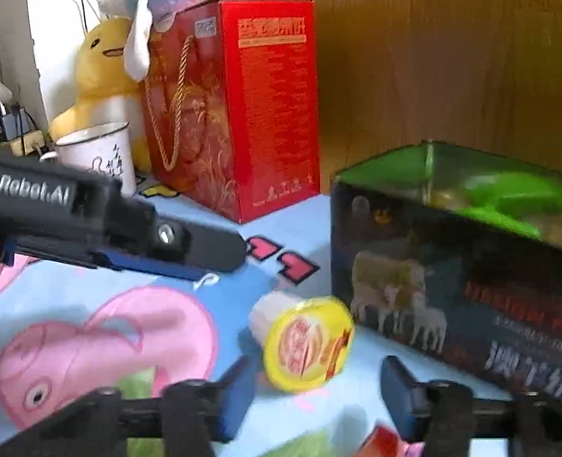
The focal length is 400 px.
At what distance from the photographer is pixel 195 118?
0.35 metres

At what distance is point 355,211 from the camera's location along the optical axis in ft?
0.64

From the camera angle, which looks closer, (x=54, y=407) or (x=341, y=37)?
(x=54, y=407)

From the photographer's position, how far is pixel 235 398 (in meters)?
0.10

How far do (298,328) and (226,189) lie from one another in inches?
8.09

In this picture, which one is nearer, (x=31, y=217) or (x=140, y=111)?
(x=31, y=217)

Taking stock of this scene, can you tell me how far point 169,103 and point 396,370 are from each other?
0.35 meters

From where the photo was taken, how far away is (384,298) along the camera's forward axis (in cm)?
20.0

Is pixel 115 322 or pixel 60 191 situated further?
pixel 115 322

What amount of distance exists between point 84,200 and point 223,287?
0.16m

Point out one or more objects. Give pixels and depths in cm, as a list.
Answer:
- yellow duck (100,71): 42.0 cm
- blue cartoon cloth (71,311): 25.4 cm

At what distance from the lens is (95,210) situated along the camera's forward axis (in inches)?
4.33

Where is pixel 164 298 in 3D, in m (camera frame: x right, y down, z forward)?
(-0.078, 0.045, 0.259)

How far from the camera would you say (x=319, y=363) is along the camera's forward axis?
0.584 feet

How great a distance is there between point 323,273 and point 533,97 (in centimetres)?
20.9

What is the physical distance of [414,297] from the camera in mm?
185

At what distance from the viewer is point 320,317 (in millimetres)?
173

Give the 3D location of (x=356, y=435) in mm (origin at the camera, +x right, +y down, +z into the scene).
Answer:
(32, 88, 156)
